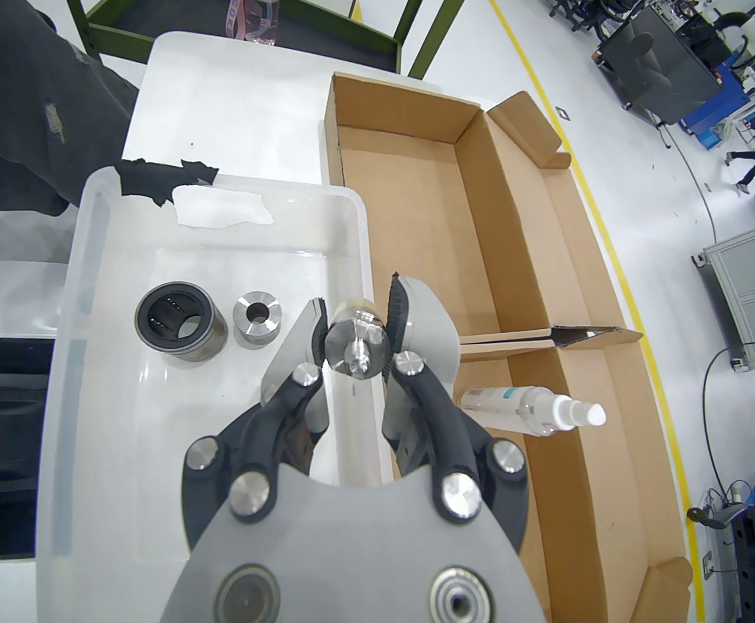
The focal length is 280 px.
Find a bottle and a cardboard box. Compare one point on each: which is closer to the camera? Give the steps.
Bottle: at (531, 409), depth: about 22.3 cm
Cardboard box: at (475, 208), depth: about 39.6 cm
Comparison: 22.3 < 39.6
Closer to the camera: bottle
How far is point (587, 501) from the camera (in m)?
0.253
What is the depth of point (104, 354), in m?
0.233
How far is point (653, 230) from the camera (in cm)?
182.1
